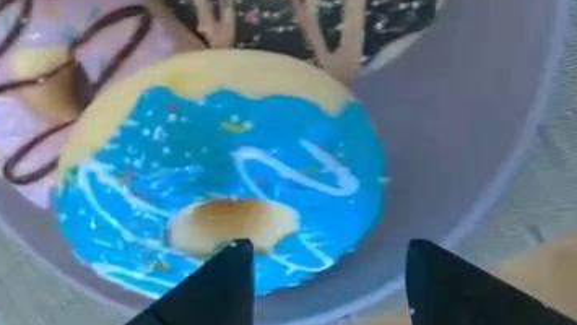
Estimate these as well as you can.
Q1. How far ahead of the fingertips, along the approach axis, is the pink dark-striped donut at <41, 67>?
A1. In the gripper's forward direction, the gap from the tips to the pink dark-striped donut at <41, 67> measures 4.7 cm.

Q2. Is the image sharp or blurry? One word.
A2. Blurry

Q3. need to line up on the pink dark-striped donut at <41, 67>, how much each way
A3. To center the pink dark-striped donut at <41, 67> on the tool axis, the gripper moves 7.9 cm to the left and 3.5 cm up.

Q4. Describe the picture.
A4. A gripper's two black fingers reach toward a round, greyish-purple plate holding a blue-frosted donut with white squiggles, a pink donut with dark stripes, and a dark sprinkled item with tan stripes.

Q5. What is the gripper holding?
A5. The gripper's jaws are open and don't appear to be holding anything.

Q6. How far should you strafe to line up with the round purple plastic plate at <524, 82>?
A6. Compared with the fingertips, the round purple plastic plate at <524, 82> sits off to the side by 4.3 cm to the right.

